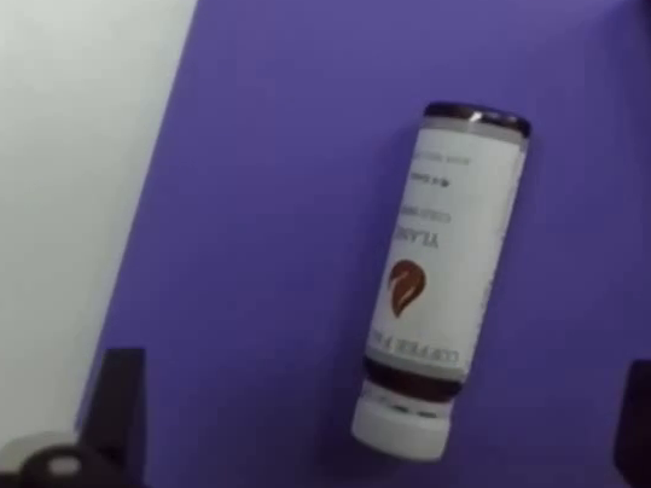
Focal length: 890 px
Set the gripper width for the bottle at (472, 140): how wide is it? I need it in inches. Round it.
about 1 inch

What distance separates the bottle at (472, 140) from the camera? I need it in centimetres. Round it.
about 19 centimetres

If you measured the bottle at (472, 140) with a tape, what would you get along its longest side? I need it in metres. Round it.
about 0.08 metres

